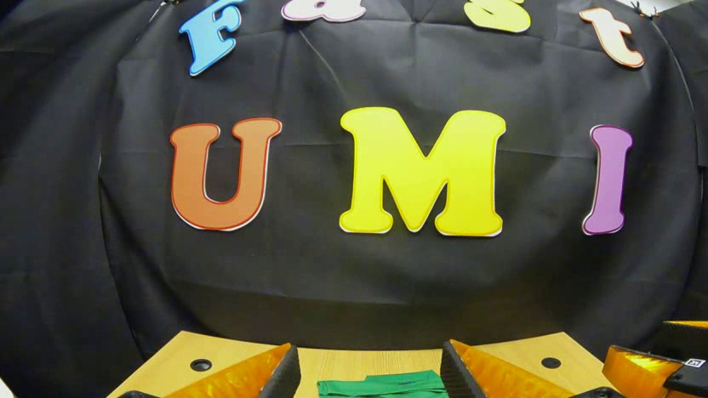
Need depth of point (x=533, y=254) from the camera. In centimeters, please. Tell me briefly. Depth: 41.4 centimetres.
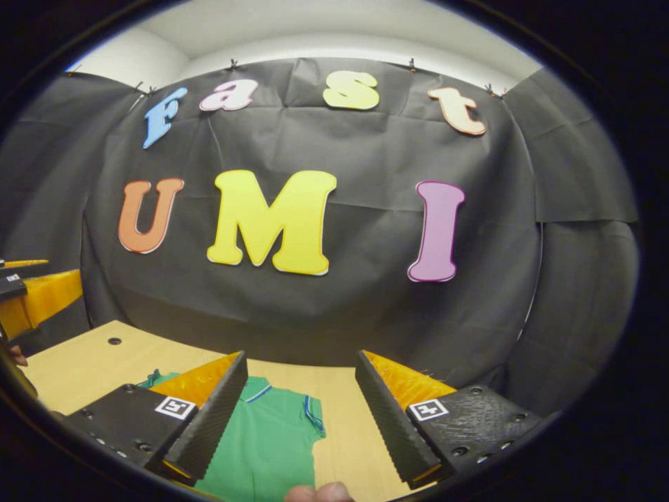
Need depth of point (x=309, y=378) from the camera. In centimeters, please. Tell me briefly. Depth: 55.8 centimetres.
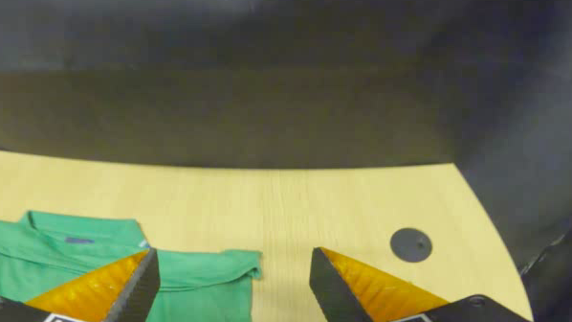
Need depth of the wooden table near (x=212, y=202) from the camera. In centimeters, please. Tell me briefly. Depth: 35.6 centimetres.
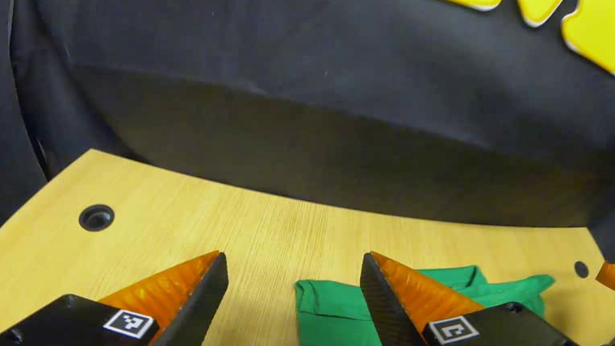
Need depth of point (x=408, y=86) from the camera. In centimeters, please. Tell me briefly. Depth: 21.0 centimetres.
